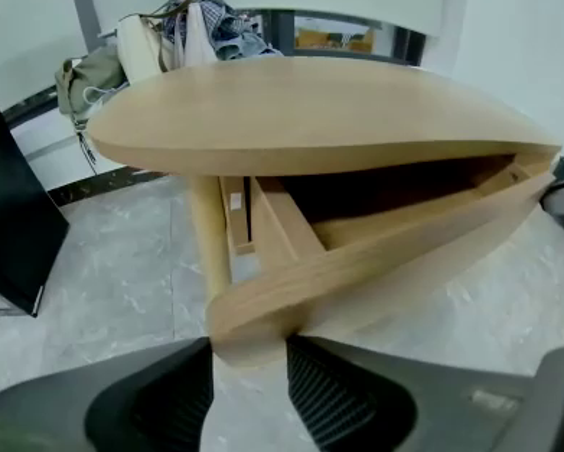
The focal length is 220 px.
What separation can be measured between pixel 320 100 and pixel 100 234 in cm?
82.4

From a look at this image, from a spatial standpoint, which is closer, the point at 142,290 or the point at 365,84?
the point at 365,84

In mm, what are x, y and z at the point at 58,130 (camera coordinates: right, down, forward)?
(-819, -367, 510)

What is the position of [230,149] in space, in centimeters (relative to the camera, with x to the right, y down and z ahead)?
(-2.3, -3.6, 9.5)

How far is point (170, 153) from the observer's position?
0.098 m

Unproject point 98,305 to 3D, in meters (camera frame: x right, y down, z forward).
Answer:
(-0.488, 0.223, 0.441)

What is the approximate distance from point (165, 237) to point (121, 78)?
0.617 meters

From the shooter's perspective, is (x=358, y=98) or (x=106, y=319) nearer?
(x=358, y=98)

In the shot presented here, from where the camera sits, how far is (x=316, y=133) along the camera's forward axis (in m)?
0.110

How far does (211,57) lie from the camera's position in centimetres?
55.6

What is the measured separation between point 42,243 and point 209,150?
83.6cm

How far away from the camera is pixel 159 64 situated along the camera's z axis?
53.9 centimetres

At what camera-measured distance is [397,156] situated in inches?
4.47

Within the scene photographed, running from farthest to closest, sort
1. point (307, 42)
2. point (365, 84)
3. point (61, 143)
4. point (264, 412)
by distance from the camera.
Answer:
point (307, 42) → point (61, 143) → point (264, 412) → point (365, 84)

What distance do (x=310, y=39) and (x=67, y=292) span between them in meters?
1.682

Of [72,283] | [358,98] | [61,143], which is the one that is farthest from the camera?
[61,143]

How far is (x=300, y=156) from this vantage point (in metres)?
0.101

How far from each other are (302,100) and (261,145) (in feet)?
0.286

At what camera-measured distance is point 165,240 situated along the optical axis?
2.029 ft

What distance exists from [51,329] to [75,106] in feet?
2.362

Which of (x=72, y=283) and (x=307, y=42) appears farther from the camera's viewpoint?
(x=307, y=42)

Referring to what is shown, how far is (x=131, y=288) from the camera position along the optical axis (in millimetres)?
494

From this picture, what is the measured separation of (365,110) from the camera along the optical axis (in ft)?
0.476
